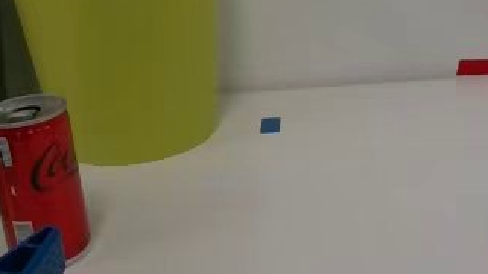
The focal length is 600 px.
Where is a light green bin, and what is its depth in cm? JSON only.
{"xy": [110, 23], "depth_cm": 48.3}
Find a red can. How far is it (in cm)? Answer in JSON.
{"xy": [32, 174], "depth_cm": 36.1}
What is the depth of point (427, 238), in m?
0.400
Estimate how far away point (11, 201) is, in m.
0.367
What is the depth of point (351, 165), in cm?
50.7
